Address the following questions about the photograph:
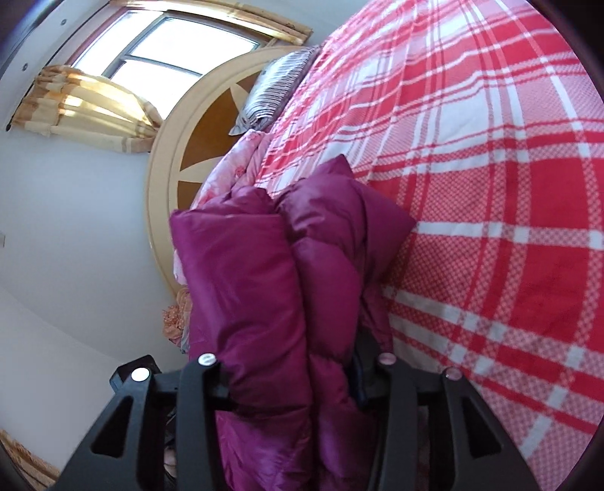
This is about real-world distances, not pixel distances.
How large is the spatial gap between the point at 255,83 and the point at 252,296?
133.8cm

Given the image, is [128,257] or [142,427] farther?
[128,257]

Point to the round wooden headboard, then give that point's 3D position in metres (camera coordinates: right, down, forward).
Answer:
[170, 159], at (-0.619, -0.486, 0.960)

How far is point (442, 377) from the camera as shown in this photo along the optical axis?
0.207ft

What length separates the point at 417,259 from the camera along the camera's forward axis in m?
0.11

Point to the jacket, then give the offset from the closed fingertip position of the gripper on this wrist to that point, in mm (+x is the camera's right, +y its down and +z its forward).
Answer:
(264,280), offset (-13, -27, -40)

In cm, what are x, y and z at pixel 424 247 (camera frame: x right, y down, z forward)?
(6.7, -0.5, 10.6)

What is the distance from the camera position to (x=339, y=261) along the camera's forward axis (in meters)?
0.09

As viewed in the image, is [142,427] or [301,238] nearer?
[142,427]

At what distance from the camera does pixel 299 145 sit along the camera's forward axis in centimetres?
36.0

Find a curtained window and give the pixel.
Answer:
[151, 53]

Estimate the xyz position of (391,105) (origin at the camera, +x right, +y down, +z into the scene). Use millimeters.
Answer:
(82, -129, 153)

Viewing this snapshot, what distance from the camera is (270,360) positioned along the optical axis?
0.08 meters

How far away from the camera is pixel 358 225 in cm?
10.4

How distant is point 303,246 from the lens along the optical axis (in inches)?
3.87

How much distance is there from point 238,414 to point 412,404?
0.218 ft

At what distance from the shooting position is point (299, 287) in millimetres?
93

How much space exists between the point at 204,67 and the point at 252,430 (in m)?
1.71

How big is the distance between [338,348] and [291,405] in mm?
29

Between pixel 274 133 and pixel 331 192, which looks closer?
pixel 331 192
